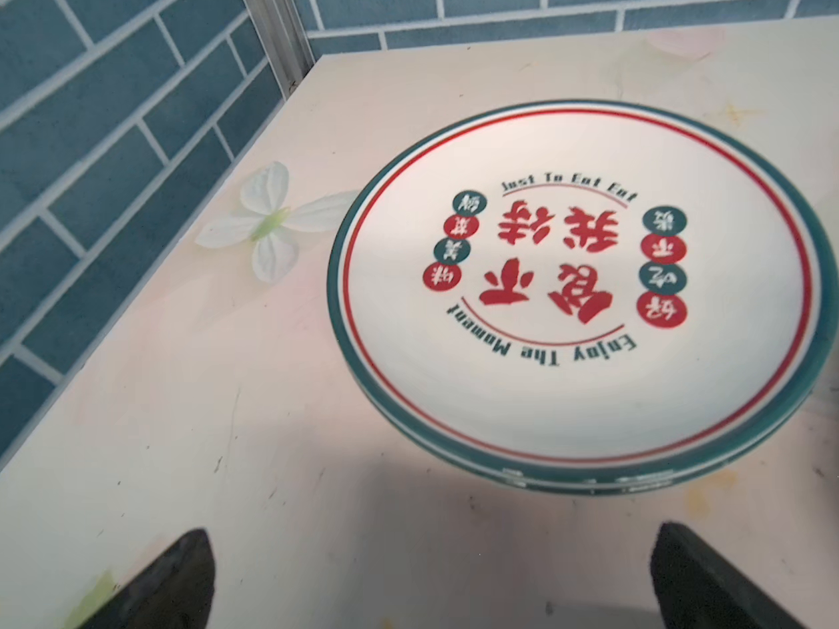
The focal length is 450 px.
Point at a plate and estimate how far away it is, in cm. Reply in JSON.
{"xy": [584, 291], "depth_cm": 19.6}
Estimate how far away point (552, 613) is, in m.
0.138
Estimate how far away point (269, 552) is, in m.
0.165
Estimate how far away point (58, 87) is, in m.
0.270
